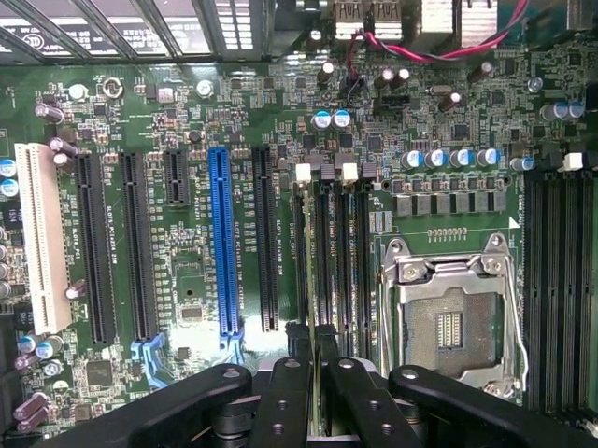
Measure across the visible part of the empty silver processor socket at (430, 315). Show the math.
Real size ≈ 7.7 cm
Endpoints: (379, 315), (518, 315)
Size in pixels = 518 - 379 = 139 px
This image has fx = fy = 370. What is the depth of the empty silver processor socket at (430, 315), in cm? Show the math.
Depth = focal length · real size / size in pixels = 370 · 7.7 / 139 = 20.5 cm
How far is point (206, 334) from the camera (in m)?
0.187
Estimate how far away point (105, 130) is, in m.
0.175
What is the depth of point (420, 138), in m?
0.190
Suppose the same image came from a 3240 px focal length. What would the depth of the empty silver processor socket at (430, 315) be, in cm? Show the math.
Depth = focal length · real size / size in pixels = 3240 · 7.7 / 139 = 179.5 cm
